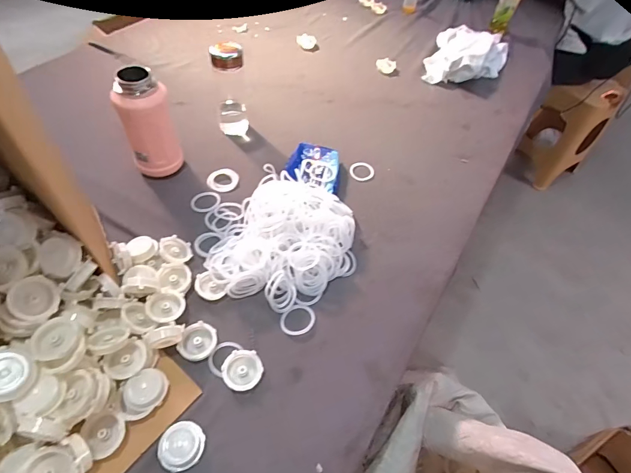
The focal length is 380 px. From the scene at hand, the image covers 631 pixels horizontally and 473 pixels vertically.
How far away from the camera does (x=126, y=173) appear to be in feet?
2.780

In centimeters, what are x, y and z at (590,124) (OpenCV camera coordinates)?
(130.9, -53.3, 178.6)

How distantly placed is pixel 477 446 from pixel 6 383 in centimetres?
66.5

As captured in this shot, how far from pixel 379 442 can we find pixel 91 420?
0.503 m

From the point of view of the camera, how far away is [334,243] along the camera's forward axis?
0.700 m

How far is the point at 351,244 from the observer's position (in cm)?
73.8

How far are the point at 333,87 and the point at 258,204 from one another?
0.584 m

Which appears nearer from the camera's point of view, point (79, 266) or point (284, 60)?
point (79, 266)

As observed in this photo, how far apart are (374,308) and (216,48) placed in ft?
2.062

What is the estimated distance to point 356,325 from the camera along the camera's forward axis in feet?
2.104

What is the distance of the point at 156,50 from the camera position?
3.829 feet

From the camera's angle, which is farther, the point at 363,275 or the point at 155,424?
the point at 363,275

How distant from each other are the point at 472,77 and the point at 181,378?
1164mm

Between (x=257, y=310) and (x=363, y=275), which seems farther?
(x=363, y=275)

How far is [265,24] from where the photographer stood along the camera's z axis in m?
1.298

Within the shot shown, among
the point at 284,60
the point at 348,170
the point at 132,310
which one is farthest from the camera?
the point at 284,60

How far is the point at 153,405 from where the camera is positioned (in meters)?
0.534

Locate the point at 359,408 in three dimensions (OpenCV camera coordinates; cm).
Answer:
(6.6, 25.8, 56.3)

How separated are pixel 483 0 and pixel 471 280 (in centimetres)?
124.4

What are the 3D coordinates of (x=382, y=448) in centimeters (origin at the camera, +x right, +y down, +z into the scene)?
(12.8, 40.6, 71.8)

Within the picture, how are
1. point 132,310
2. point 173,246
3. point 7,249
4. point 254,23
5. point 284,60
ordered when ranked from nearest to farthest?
1. point 7,249
2. point 132,310
3. point 173,246
4. point 284,60
5. point 254,23

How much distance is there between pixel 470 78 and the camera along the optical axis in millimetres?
1176

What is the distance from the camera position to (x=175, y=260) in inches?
26.52
